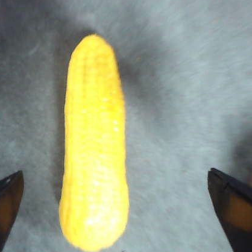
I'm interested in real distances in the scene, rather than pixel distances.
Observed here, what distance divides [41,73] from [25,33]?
0.03 m

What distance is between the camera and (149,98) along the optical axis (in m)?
0.21

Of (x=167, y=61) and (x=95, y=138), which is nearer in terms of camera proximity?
(x=95, y=138)

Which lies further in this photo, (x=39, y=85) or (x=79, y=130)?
(x=39, y=85)

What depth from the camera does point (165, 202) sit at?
0.700 feet

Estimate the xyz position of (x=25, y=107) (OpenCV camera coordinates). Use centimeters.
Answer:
(-7.3, -1.3, 19.6)

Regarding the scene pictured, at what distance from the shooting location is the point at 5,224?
0.11m

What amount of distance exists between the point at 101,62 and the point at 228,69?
0.10 metres

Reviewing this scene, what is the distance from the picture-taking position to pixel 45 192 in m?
0.20

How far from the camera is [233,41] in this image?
0.21m

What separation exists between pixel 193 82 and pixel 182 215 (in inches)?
4.06

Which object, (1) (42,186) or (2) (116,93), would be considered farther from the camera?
(1) (42,186)

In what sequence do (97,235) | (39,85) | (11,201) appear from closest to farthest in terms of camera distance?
(11,201) < (97,235) < (39,85)

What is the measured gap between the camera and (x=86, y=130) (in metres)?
0.17

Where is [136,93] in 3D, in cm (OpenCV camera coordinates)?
(0.7, -2.4, 20.7)

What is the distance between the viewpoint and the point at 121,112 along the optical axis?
179mm

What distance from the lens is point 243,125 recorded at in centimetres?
21.9

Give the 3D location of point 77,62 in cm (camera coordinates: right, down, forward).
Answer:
(-3.1, -4.1, 17.3)

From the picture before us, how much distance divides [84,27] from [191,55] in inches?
3.27

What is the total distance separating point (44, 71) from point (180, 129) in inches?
4.33

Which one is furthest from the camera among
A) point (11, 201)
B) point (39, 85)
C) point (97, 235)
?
point (39, 85)

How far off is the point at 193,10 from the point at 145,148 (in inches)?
4.35

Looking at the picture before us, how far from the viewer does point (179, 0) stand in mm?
208
